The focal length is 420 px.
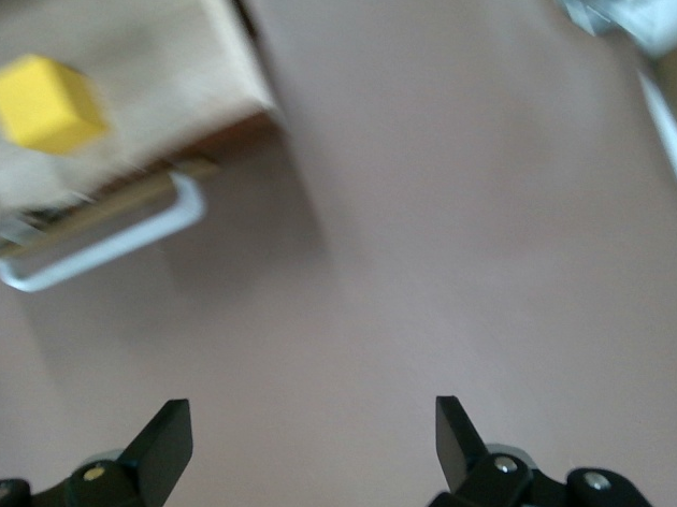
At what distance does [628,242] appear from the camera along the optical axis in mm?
431

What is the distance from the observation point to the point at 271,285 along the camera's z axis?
0.45 m

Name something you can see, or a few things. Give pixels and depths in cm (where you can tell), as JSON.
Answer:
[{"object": "block", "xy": [45, 101], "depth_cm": 27.4}, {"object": "handle", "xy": [113, 245], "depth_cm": 31.9}, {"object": "drawer", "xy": [172, 69]}]

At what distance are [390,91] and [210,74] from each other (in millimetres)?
219

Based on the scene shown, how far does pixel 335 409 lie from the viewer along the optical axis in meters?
0.45

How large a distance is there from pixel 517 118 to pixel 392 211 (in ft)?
0.54

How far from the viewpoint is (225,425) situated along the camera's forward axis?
1.497 feet

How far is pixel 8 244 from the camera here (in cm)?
32.7

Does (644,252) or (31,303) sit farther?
(31,303)

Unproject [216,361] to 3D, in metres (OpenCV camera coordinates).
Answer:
(-0.134, 0.119, 0.456)

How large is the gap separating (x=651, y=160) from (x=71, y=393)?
67.8cm

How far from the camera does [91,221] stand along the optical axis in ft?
1.09

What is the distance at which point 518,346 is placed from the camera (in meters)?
0.44

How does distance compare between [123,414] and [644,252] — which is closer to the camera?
[644,252]

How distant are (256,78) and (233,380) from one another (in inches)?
12.52

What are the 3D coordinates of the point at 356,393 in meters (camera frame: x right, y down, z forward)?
(0.019, 0.152, 0.449)

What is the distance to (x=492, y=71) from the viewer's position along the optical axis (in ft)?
1.43
